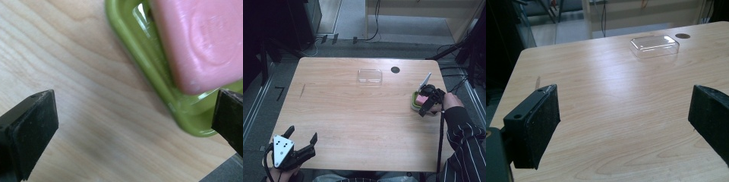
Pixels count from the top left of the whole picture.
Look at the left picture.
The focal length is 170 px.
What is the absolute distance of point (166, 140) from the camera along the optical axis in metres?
0.166

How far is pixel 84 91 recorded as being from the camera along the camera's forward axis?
0.148m

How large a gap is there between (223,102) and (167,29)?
0.177 ft

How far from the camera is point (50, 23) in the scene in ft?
0.423

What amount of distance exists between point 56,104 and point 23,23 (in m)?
0.070

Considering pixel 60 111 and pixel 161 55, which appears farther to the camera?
pixel 60 111

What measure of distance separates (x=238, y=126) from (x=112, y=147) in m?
0.121

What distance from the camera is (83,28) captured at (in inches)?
5.10

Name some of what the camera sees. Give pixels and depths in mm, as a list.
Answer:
- shallow green plastic soap dish (128, 37): 97 mm

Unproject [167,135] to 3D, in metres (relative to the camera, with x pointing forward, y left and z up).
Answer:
(0.164, -0.046, -0.044)

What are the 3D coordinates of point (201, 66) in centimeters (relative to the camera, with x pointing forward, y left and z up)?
(10.1, -5.0, 1.5)

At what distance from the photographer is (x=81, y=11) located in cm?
12.6

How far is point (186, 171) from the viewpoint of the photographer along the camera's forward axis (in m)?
0.179

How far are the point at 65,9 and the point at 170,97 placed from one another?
10.2 cm

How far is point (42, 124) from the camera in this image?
0.078m

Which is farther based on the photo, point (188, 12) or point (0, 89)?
point (0, 89)

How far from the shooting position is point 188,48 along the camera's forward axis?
9.9 cm

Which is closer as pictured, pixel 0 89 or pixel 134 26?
pixel 134 26
